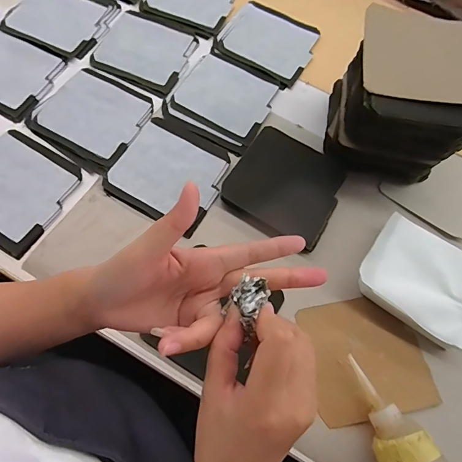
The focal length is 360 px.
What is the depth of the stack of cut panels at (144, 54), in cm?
55.6
